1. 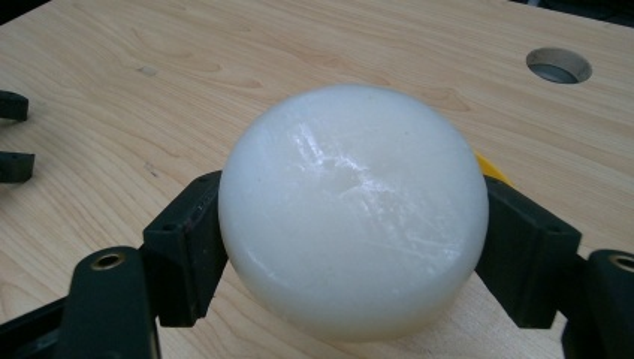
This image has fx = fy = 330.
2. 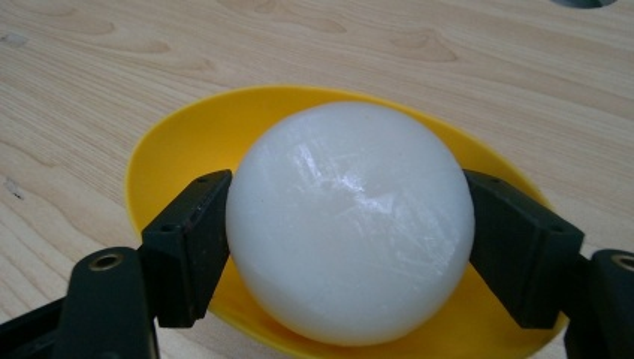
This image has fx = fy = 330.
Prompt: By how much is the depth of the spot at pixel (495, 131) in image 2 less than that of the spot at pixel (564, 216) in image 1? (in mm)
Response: 39 mm.

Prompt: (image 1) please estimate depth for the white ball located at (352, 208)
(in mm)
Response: About 72 mm.

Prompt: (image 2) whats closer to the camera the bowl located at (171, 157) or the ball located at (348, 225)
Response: The ball.

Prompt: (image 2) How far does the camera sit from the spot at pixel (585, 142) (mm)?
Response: About 152 mm.

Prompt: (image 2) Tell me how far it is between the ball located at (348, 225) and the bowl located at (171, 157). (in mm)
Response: About 72 mm.

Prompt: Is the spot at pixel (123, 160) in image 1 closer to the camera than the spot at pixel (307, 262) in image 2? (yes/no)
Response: No.

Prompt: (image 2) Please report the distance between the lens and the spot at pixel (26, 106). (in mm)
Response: About 194 mm.

